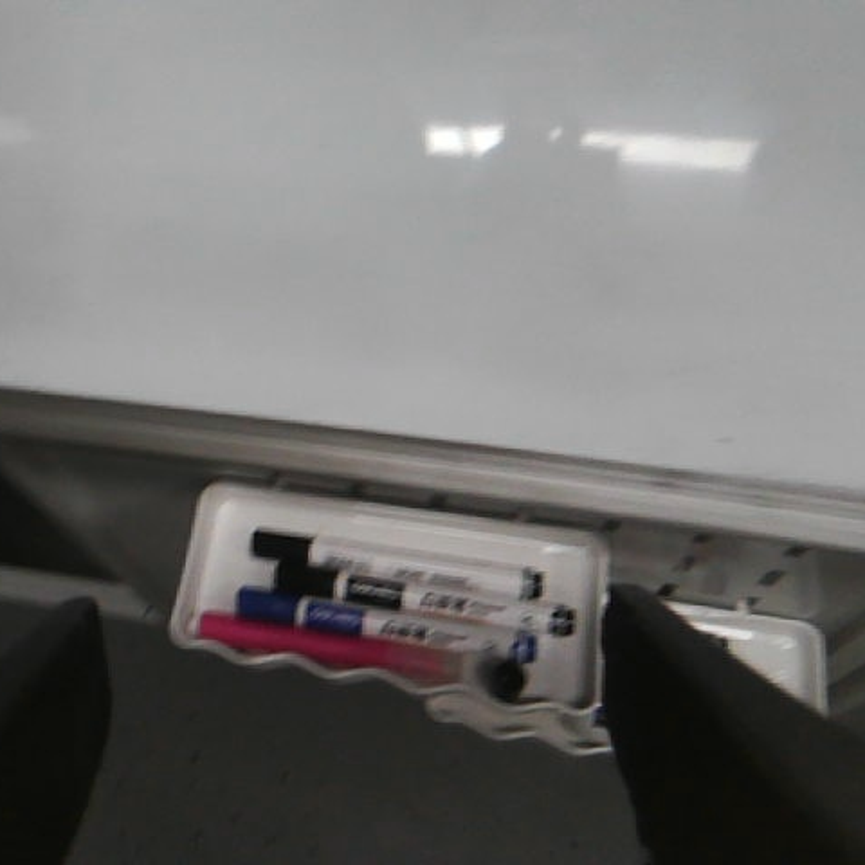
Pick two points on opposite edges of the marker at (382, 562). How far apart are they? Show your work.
Physical size ≈ 14.4 cm
Edges: (253, 542), (543, 588)
Size in the image = √((543 − 253)² + (588 − 542)²) = 294 px
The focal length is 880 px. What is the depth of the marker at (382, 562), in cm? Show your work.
Distance = focal length × physical size ÷ size in the image = 880 × 14.4 ÷ 294 = 43.1 cm
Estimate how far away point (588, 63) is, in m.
0.240
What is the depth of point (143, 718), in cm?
107.8
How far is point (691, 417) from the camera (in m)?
0.269
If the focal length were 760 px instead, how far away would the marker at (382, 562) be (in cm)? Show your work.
Distance = focal length × physical size ÷ size in the image = 760 × 14.4 ÷ 294 = 37.2 cm
